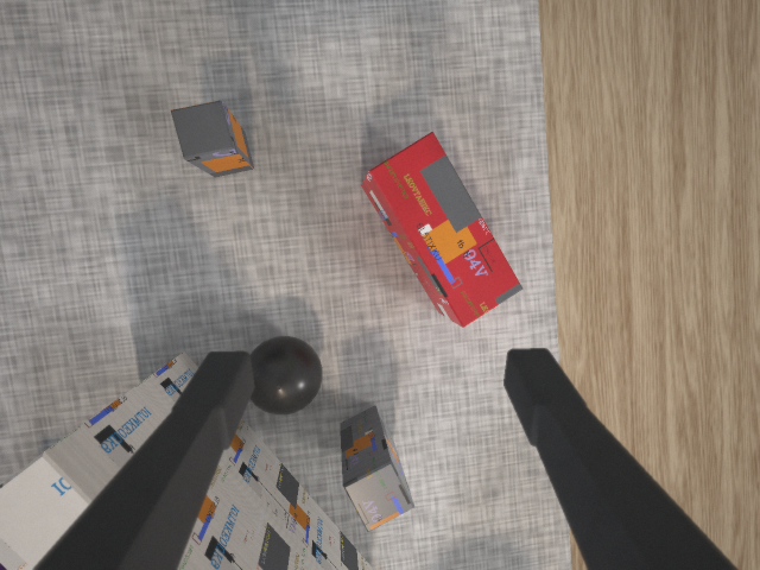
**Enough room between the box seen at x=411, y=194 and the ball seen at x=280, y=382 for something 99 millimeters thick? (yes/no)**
no

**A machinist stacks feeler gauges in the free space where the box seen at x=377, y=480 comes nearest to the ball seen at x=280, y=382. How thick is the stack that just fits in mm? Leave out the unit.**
26

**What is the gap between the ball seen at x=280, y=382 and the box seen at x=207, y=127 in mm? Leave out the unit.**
87

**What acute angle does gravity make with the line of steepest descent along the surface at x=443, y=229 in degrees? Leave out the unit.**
90

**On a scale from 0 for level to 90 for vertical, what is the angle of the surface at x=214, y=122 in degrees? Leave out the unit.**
0

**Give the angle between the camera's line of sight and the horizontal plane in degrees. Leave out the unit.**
82

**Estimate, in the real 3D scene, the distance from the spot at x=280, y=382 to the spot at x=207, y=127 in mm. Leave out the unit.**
116

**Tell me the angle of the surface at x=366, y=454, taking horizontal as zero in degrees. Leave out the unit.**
90

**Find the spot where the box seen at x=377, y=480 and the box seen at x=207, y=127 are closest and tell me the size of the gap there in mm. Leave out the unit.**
147

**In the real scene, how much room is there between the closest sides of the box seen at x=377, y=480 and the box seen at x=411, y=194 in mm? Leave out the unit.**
64

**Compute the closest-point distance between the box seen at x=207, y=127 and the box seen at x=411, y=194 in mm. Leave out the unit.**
57

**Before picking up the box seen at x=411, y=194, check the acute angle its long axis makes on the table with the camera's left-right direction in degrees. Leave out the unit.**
58

